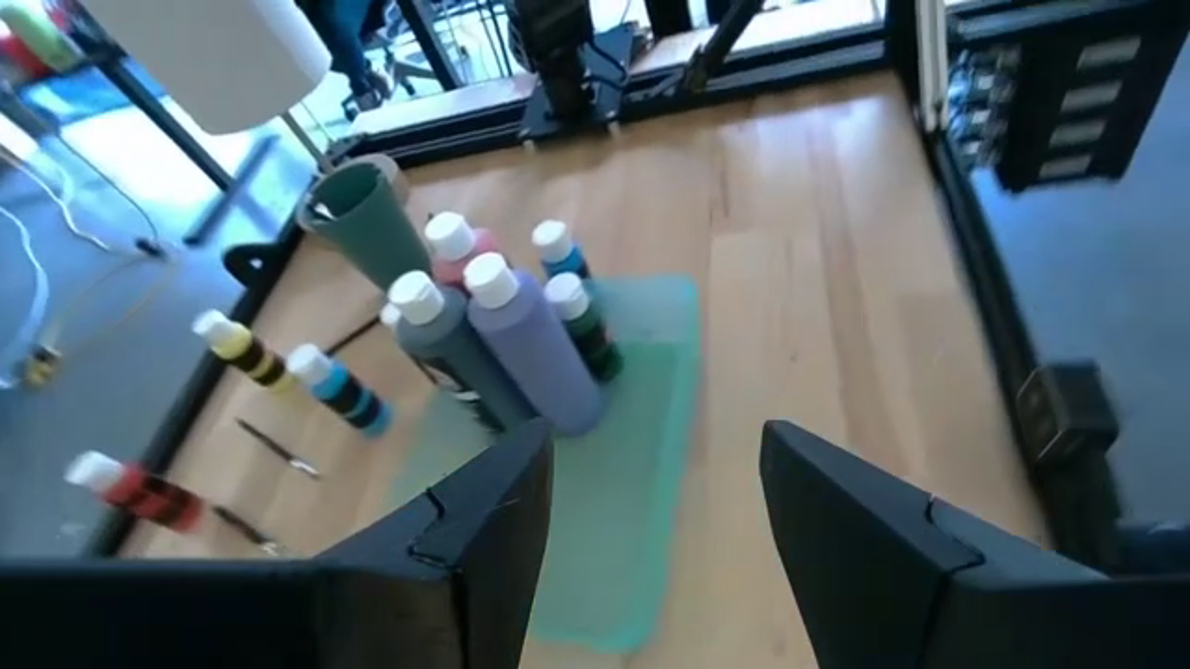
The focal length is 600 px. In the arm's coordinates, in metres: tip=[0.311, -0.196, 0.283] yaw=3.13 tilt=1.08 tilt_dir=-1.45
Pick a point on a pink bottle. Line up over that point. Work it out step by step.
Pink bottle: pixel (456, 240)
Going straight down, the gripper lands: below the image
Gap right in the image ≈ -0.141 m
Gap up in the image ≈ 0.252 m
Image right, in the arm's axes = (cos(yaw), sin(yaw)) = (cos(3.13), sin(3.13)) = (-1.000, 0.012)
Image up, in the arm's axes = (-sin(yaw), cos(yaw)) = (-0.012, -1.000)
Move = gap right × image right + gap up × image up = -0.141 × (-1.000, 0.012) + 0.252 × (-0.012, -1.000) = (0.138, -0.254) m
New position = tip + move = (0.311, -0.196) + (0.138, -0.254) = (0.449, -0.450) m
Length of the move = √(0.138² + (-0.254)²) = 0.289 m
Lined up before moving (within 0.02 m)? 0.289 ≥ 0.02, so no
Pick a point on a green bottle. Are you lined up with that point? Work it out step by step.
Green bottle: pixel (568, 296)
Going straight down, the gripper lands: below the image
Gap right in the image ≈ -0.081 m
Gap up in the image ≈ 0.238 m
Image right, in the arm's axes = (cos(yaw), sin(yaw)) = (cos(3.13), sin(3.13)) = (-1.000, 0.012)
Image up, in the arm's axes = (-sin(yaw), cos(yaw)) = (-0.012, -1.000)
Move = gap right × image right + gap up × image up = -0.081 × (-1.000, 0.012) + 0.238 × (-0.012, -1.000) = (0.078, -0.239) m
New position = tip + move = (0.311, -0.196) + (0.078, -0.239) = (0.389, -0.435) m
Length of the move = √(0.078² + (-0.239)²) = 0.251 m
Lined up (within 0.02 m)? 0.251 ≥ 0.02, so no
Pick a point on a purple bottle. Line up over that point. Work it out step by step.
Purple bottle: pixel (514, 318)
Going straight down, the gripper lands: below the image
Gap right in the image ≈ -0.103 m
Gap up in the image ≈ 0.192 m
Image right, in the arm's axes = (cos(yaw), sin(yaw)) = (cos(3.13), sin(3.13)) = (-1.000, 0.012)
Image up, in the arm's axes = (-sin(yaw), cos(yaw)) = (-0.012, -1.000)
Move = gap right × image right + gap up × image up = -0.103 × (-1.000, 0.012) + 0.192 × (-0.012, -1.000) = (0.101, -0.193) m
New position = tip + move = (0.311, -0.196) + (0.101, -0.193) = (0.412, -0.389) m
Length of the move = √(0.101² + (-0.193)²) = 0.218 m
Lined up before moving (within 0.02 m)? 0.218 ≥ 0.02, so no
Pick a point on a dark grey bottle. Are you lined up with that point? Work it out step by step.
Dark grey bottle: pixel (439, 341)
Going straight down, the gripper lands: below the image
Gap right in the image ≈ -0.153 m
Gap up in the image ≈ 0.189 m
Image right, in the arm's axes = (cos(yaw), sin(yaw)) = (cos(3.13), sin(3.13)) = (-1.000, 0.012)
Image up, in the arm's axes = (-sin(yaw), cos(yaw)) = (-0.012, -1.000)
Move = gap right × image right + gap up × image up = -0.153 × (-1.000, 0.012) + 0.189 × (-0.012, -1.000) = (0.151, -0.191) m
New position = tip + move = (0.311, -0.196) + (0.151, -0.191) = (0.462, -0.387) m
Length of the move = √(0.151² + (-0.191)²) = 0.243 m
Lined up (within 0.02 m)? 0.243 ≥ 0.02, so no
